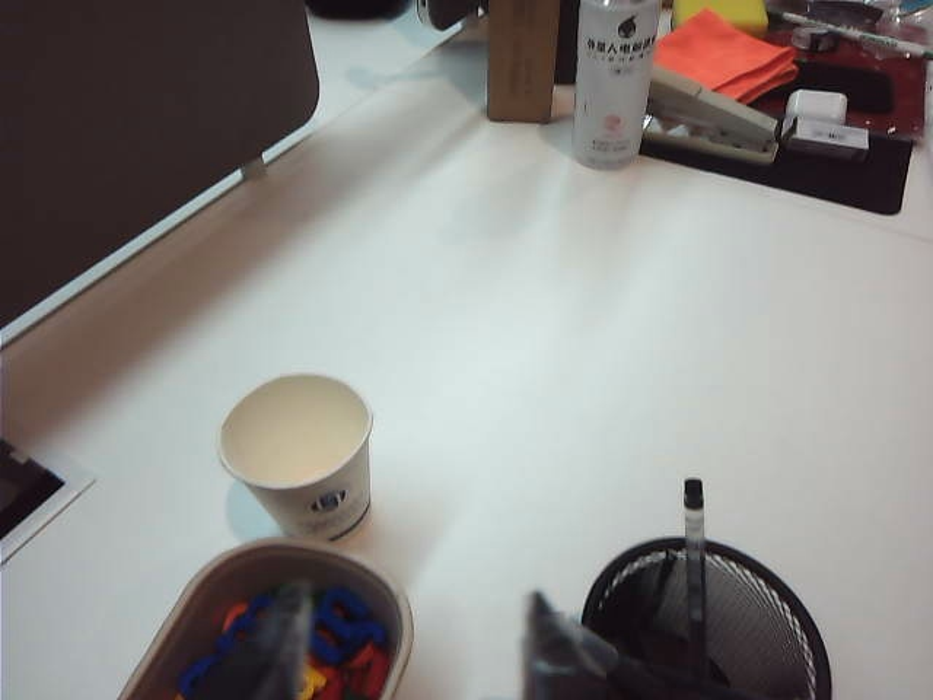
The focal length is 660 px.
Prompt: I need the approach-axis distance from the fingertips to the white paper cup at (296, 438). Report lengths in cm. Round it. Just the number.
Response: 21

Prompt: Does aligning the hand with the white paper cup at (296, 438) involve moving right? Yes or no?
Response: No.

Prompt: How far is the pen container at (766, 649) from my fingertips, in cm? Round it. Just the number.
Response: 23

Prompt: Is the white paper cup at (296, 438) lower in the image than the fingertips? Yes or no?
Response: No.

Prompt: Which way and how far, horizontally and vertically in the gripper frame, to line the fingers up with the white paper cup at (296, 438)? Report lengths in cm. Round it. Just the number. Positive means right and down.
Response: (-9, 13)

